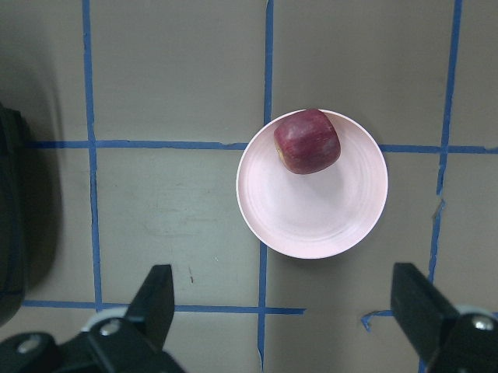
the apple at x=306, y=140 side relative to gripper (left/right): Right
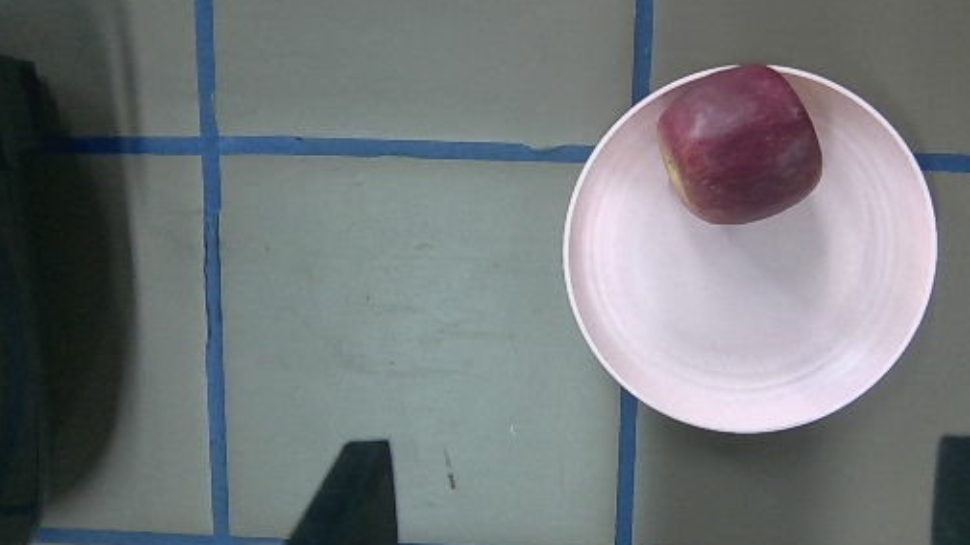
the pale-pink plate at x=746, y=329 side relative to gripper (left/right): Right
